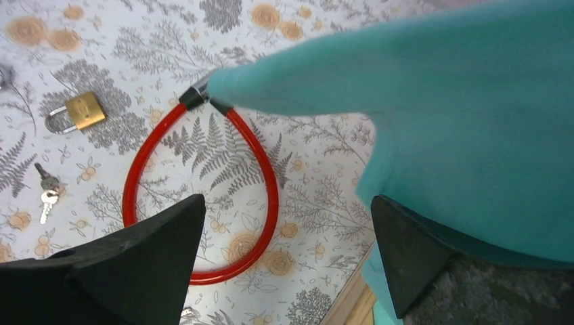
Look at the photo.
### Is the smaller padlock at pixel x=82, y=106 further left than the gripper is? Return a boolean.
true

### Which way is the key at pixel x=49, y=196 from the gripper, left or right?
left

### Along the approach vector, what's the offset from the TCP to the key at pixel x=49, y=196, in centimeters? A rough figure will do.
9

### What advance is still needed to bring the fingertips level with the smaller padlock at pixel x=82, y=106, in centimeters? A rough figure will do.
18

